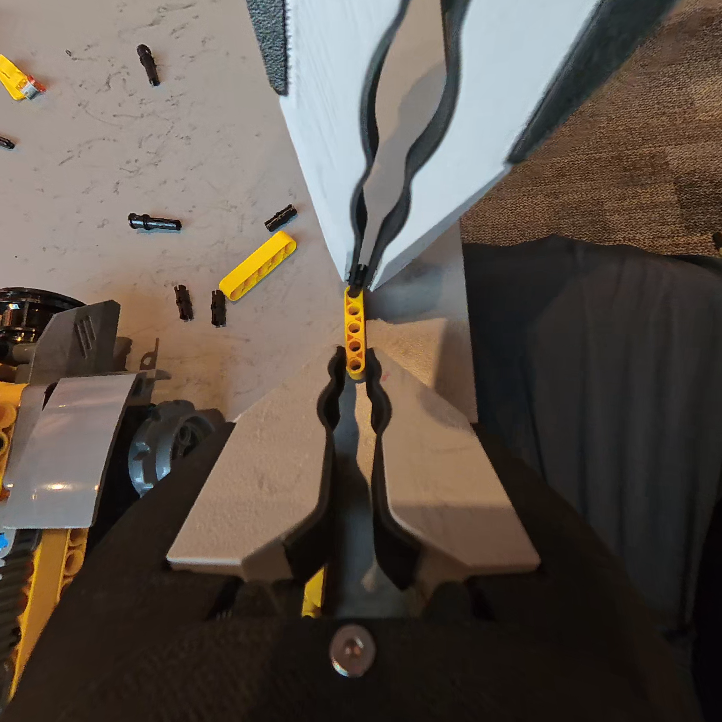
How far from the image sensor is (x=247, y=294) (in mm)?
175

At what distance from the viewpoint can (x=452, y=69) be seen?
9.4 centimetres

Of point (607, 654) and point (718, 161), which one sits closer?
point (607, 654)

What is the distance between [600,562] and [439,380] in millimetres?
93

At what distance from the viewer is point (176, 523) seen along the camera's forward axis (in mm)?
68

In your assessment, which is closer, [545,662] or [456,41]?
[545,662]

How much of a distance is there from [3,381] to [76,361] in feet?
0.067

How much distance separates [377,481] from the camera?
78 millimetres

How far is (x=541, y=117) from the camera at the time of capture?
0.094m

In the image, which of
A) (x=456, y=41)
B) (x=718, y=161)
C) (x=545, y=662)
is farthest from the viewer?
(x=718, y=161)

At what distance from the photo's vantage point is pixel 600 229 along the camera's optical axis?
917 millimetres

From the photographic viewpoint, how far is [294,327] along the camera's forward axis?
0.547ft

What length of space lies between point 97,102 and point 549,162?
104.3 centimetres

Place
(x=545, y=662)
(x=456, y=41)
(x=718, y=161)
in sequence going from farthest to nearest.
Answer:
(x=718, y=161) → (x=456, y=41) → (x=545, y=662)

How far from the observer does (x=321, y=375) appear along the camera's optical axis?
0.371 feet

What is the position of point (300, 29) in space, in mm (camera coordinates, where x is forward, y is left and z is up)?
(88, 13, 72)

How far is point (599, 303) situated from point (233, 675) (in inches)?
11.00

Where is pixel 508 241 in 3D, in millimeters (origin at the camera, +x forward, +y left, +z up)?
(934, -352, 280)

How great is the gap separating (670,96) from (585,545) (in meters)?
1.382

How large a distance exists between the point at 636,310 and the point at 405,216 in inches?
8.06

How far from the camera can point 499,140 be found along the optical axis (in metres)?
0.099

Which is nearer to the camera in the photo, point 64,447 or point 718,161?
point 64,447

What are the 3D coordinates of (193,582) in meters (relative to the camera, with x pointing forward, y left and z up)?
(0.059, 0.027, -0.037)
